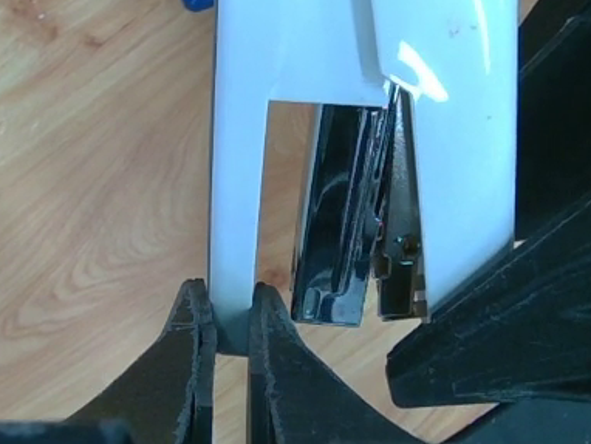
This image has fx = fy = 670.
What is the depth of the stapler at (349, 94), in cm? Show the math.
True size ≈ 4.8 cm
Endpoints: (214, 93), (516, 97)
Size in pixels = √((516 - 214)² + (97 - 93)²) = 302 px
Depth = focal length × true size / size in pixels = 670 × 4.8 / 302 = 10.6 cm
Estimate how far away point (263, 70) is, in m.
0.105
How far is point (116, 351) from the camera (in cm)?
32.6
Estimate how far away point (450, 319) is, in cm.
11.8
